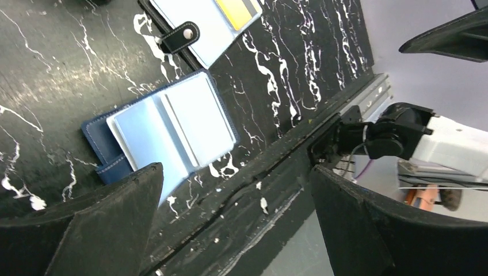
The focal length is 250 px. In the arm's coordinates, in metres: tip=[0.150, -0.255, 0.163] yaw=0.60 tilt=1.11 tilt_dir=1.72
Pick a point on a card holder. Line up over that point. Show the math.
Card holder: pixel (221, 18)
Spot straight below the gripper: (143, 163)
Offset right in the image ≈ 0.086 m
Offset up in the image ≈ 0.182 m
Image right, in the arm's axes = (cos(yaw), sin(yaw)) = (cos(0.60), sin(0.60)) = (0.825, 0.565)
Image up, in the arm's axes = (-sin(yaw), cos(yaw)) = (-0.565, 0.825)
Move = offset right · image right + offset up · image up = 0.086 · (0.825, 0.565) + 0.182 · (-0.565, 0.825) = (-0.032, 0.199) m
New position = tip + move = (0.150, -0.255) + (-0.032, 0.199) = (0.118, -0.056) m
Distance to move = √((-0.032)² + 0.199²) = 0.202 m
Lined up already (within 0.02 m)? 0.202 ≥ 0.02, so no
